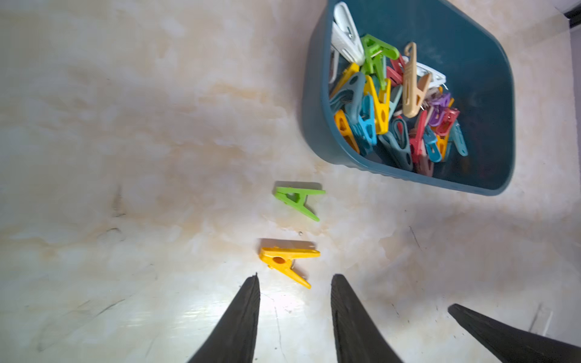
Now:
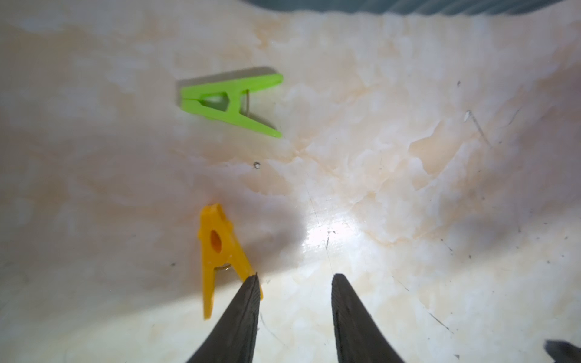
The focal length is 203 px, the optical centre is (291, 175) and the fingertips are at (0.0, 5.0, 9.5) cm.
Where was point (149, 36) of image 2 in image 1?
[268, 157]
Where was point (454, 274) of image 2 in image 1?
[398, 332]
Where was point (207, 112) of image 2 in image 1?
[286, 200]
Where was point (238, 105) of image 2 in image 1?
[303, 201]
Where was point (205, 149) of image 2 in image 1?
[277, 218]
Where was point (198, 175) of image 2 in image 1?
[270, 232]
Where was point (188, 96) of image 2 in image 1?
[281, 191]
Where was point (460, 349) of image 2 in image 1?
out of view
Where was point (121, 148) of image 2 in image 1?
[237, 208]
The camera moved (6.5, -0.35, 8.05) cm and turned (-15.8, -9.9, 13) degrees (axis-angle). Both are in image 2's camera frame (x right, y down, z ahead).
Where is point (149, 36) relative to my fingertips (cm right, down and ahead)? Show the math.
Match in image 1: (268, 157)
Lens distortion: small
Without the rotation = (268, 157) rotated by (15.8, 9.9, -13) degrees = (292, 100)
Disparity in x = 292 - 149 = 143 px
Pixels from centre = 292 - 291 = 1 px
Depth = (focal length × move right - pixels from centre × move ahead) / disparity = (203 × 6.5 - 1 × 8.05) / 143 = (1319.5 - 8.05) / 143 = 1311.45 / 143 = 9.2 cm
Right of the camera ≈ -6.4 cm
Down from the camera ≈ -5.9 cm
From the fingertips = (right, down, depth) - fingertips = (-6.4, -5.9, 9.2) - (0.0, 5.0, 9.5) = (-6.4, -10.9, -0.3) cm
If I closed now, would that point be between the fingertips? no
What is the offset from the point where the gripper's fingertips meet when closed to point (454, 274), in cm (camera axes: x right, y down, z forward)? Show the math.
Match in image 1: (398, 332)
Lens distortion: small, but non-square pixels can throw off triangulation
Estimated depth ≈ 15.2 cm
Right of the camera ≈ 12.2 cm
Down from the camera ≈ 6.9 cm
From the fingertips = (right, down, depth) - fingertips = (12.2, 6.9, 15.2) - (0.0, 5.0, 9.5) = (12.2, 1.9, 5.7) cm
If I closed now, would that point be between the fingertips? no
